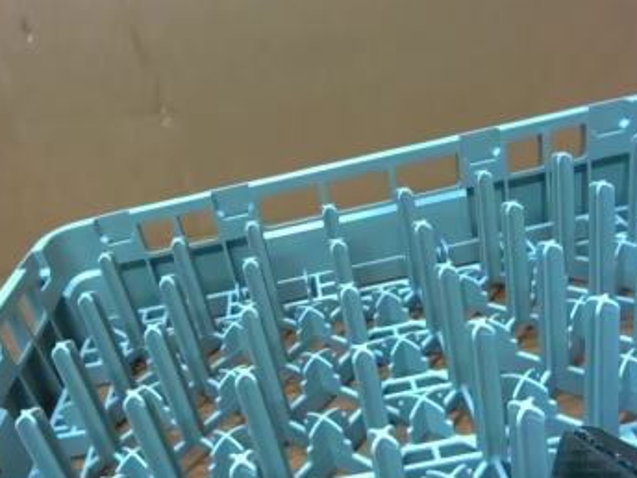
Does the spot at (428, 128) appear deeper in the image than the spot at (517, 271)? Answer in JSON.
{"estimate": true}
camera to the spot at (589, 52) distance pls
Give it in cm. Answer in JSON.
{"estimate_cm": 56.8}
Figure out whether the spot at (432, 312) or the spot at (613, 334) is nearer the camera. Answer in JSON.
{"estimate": "spot at (613, 334)"}
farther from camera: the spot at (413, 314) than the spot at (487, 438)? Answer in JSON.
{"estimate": true}
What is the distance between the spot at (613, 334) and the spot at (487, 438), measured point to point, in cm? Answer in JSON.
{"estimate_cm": 7.6}
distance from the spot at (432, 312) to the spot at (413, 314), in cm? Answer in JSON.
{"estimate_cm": 4.1}
